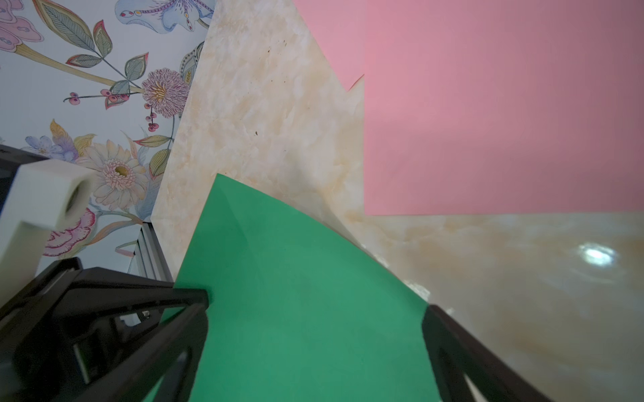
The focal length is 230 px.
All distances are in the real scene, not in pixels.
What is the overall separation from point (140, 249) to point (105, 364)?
1.469 ft

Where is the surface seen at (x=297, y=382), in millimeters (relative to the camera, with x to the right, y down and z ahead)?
(-12, 127, 161)

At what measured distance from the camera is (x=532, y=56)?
0.359 ft

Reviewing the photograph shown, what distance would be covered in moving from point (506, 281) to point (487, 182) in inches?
1.73

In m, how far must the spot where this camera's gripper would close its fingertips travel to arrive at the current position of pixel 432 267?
0.07

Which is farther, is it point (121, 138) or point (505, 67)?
point (121, 138)

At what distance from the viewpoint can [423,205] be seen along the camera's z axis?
0.13 meters

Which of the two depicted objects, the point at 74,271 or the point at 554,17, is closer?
the point at 554,17

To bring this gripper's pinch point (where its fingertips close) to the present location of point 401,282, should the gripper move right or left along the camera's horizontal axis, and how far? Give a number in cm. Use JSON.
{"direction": "right", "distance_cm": 5.0}

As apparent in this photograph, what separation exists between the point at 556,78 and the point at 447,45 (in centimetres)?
5.7

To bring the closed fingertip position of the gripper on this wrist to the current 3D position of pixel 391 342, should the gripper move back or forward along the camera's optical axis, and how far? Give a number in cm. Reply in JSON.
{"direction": "forward", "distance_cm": 3.3}

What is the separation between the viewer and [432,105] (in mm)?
137

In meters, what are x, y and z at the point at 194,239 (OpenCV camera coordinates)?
(-0.085, 0.031, 0.159)

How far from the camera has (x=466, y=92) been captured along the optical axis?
0.13m

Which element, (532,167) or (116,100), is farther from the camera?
(116,100)

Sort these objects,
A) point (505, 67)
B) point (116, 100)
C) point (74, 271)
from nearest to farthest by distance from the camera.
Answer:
point (505, 67)
point (74, 271)
point (116, 100)

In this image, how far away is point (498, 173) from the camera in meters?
0.11

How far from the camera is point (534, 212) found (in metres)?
0.10

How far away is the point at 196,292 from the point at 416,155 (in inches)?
6.73

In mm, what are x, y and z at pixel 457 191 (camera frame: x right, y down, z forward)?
(77, -1, 121)

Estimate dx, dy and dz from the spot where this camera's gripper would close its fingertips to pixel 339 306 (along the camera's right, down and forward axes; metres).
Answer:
(0.016, 0.021, 0.057)

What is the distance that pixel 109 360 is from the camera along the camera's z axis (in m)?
0.14

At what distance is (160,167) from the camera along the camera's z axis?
0.51 m

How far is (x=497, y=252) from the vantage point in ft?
0.35

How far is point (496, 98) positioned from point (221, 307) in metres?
0.21

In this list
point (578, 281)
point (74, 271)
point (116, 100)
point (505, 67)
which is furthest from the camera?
point (116, 100)

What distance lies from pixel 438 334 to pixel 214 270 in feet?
0.47
